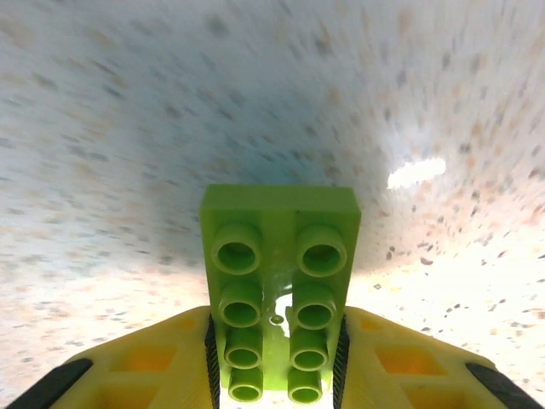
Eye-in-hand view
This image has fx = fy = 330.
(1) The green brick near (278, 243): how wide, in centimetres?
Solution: 3.0
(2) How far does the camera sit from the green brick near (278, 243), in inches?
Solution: 2.6
